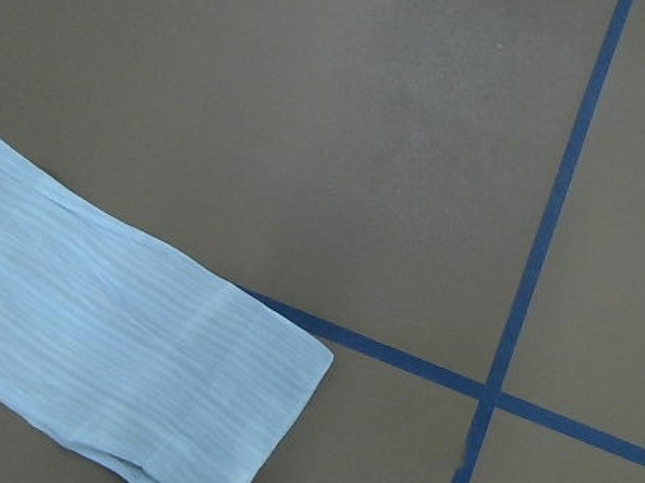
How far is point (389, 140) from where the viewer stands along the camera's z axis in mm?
431

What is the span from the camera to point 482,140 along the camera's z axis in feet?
1.421

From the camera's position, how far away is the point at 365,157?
1.404 ft

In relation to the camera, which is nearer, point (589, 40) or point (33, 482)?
point (33, 482)

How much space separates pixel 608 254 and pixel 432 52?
0.565 ft

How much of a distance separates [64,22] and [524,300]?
0.331m

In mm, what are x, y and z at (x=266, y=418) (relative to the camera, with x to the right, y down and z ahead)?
(-31, 100, 388)

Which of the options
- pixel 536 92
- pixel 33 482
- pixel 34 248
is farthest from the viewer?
pixel 536 92

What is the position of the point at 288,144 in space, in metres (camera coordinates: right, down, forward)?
(-0.021, -0.060, 0.428)

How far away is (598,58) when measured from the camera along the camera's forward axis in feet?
1.472

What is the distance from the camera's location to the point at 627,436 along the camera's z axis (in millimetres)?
393

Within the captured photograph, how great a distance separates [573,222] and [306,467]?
220 mm

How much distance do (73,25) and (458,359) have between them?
12.32 inches

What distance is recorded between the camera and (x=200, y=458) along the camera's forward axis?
1.246 ft

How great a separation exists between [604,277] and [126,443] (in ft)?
0.973

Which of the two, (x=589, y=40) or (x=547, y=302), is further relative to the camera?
(x=589, y=40)

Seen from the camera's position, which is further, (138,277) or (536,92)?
(536,92)

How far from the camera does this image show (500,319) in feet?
1.334

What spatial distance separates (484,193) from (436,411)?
138 millimetres

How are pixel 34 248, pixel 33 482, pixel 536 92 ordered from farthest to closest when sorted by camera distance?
pixel 536 92, pixel 34 248, pixel 33 482

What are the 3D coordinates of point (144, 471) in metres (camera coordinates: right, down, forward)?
(-0.096, 0.125, 0.379)

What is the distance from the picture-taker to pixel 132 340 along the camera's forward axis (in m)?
0.397

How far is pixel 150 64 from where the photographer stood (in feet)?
1.434
